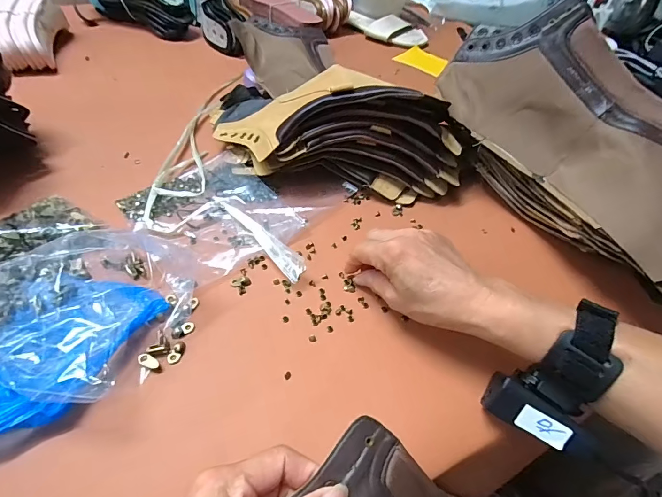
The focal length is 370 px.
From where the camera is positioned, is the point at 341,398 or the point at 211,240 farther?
the point at 211,240

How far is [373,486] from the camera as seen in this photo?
0.216 m

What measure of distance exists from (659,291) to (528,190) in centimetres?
15.2

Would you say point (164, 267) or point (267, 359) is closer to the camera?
point (267, 359)

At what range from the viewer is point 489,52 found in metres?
0.406

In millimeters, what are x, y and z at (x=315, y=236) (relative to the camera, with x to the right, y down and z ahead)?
(-17, -13, 394)

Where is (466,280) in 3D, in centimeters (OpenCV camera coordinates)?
(10.0, 2.4, 27.7)

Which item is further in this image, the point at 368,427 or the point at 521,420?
the point at 521,420

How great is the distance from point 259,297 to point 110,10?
70.6cm

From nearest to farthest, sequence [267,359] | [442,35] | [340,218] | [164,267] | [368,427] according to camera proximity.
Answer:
1. [368,427]
2. [267,359]
3. [164,267]
4. [340,218]
5. [442,35]

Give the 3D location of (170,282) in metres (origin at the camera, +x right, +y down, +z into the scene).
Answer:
(-0.144, 0.030, 0.336)

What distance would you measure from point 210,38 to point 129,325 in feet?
1.854

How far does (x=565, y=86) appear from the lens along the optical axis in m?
0.375

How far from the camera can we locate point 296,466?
20.9cm

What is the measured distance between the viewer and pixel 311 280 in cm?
35.6

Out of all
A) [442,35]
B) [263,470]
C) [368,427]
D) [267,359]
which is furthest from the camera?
[442,35]

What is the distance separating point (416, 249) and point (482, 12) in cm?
80.9

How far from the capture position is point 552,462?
791 mm

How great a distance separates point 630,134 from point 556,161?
0.064 m

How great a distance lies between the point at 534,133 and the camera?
399mm

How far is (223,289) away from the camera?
1.119 ft

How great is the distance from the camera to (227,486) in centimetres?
18.6
